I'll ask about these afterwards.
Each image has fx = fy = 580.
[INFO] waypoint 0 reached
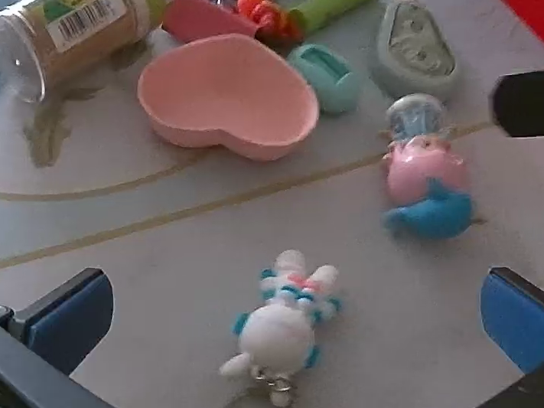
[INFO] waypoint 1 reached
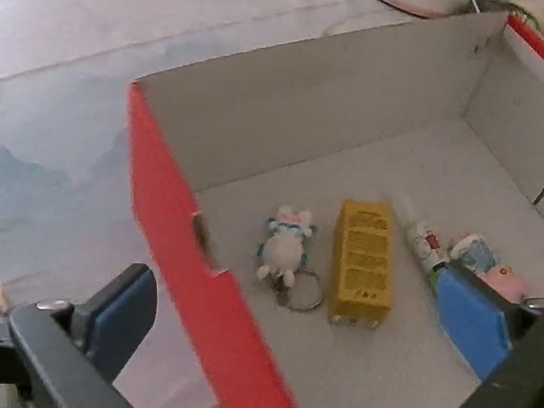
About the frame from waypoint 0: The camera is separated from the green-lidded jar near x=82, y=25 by 229 millimeters.
